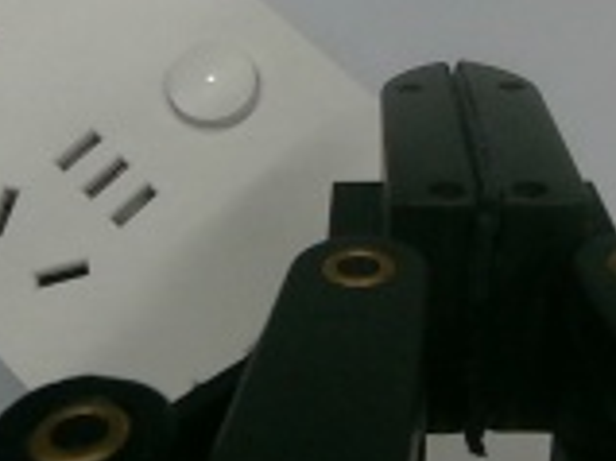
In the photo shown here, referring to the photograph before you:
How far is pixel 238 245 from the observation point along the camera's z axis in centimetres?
12.9

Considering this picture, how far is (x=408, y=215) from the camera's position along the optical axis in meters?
0.08

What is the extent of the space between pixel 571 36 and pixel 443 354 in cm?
10.9

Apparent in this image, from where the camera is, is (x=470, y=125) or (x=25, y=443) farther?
(x=470, y=125)

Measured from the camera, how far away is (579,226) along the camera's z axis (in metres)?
0.08

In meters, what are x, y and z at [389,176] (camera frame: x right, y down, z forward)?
(0.009, -0.006, 0.088)

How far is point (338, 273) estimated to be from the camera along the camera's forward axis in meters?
0.08

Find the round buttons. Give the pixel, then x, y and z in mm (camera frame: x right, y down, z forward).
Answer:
[211, 87], at (-15, -23, 136)

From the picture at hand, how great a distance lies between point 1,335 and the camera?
0.13m

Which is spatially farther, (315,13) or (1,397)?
(315,13)

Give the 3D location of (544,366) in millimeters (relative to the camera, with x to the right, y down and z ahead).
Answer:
(24, 14, 85)

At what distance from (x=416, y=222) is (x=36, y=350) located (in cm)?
6.7

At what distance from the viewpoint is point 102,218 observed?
0.432 feet

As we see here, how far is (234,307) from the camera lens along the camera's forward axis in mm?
127

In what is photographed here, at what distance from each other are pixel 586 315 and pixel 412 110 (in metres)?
0.04

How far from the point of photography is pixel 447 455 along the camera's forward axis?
0.12m

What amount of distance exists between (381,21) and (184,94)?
0.186 feet

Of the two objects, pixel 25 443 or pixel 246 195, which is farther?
pixel 246 195
